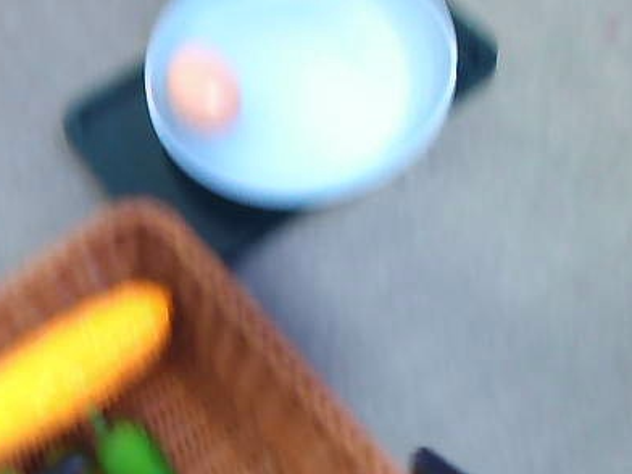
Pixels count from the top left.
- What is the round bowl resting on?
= A dark, flat object
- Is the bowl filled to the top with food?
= No
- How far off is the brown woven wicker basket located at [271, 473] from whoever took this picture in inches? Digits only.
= 15.3
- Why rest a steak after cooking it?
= Resting helps the meat hold on to its juices when it is cut.
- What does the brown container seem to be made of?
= Woven wicker
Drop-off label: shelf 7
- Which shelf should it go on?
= Shelf 7
